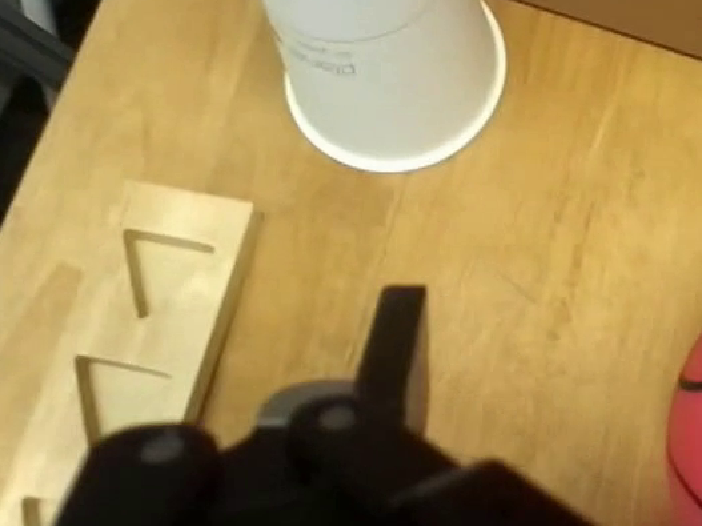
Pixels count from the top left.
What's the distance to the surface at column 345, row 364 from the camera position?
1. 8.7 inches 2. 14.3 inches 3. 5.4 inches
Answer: 2. 14.3 inches
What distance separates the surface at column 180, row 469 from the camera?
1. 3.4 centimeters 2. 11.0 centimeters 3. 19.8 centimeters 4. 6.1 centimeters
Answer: 2. 11.0 centimeters
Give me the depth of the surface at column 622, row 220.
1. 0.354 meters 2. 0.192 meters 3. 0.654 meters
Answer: 1. 0.354 meters
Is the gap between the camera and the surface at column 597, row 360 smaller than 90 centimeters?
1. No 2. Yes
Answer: 2. Yes
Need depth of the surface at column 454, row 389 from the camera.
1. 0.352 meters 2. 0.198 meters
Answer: 1. 0.352 meters
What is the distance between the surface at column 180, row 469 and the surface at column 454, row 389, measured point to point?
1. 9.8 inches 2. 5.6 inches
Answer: 1. 9.8 inches
